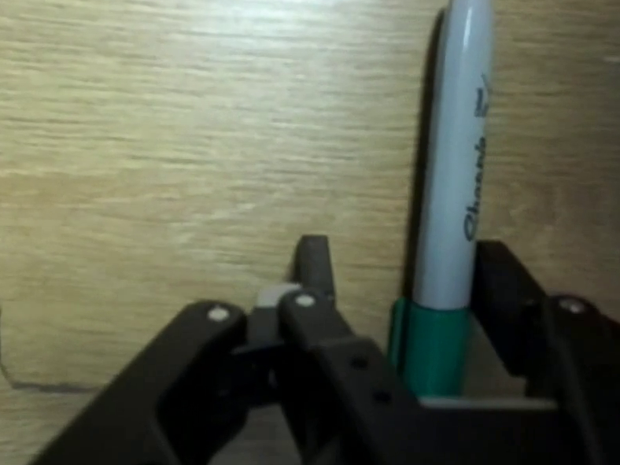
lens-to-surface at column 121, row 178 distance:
16.7 centimeters
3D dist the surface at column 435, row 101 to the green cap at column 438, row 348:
7.1 centimeters
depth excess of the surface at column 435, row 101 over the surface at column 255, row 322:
3.8 centimeters
